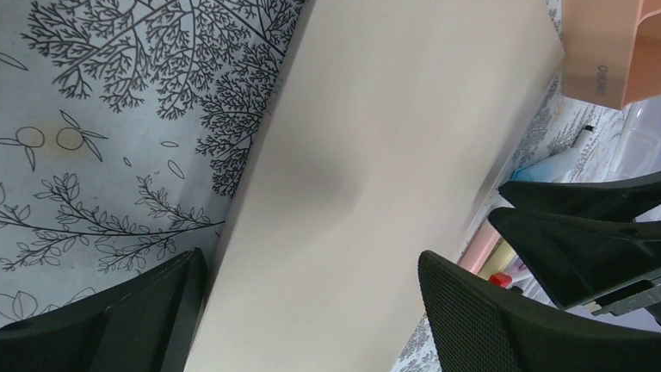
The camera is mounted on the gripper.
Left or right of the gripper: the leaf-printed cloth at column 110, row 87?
left
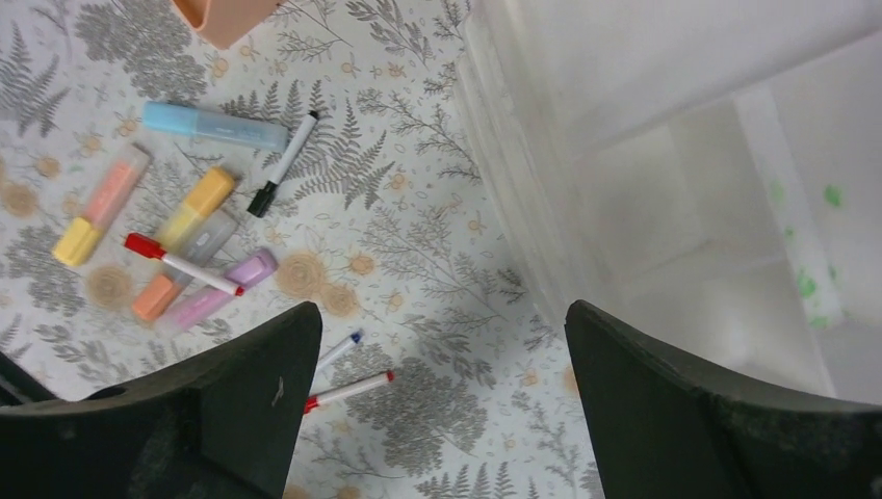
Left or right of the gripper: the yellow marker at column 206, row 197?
left
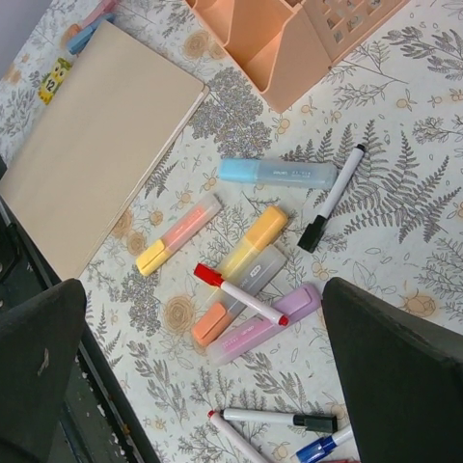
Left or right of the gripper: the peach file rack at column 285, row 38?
right
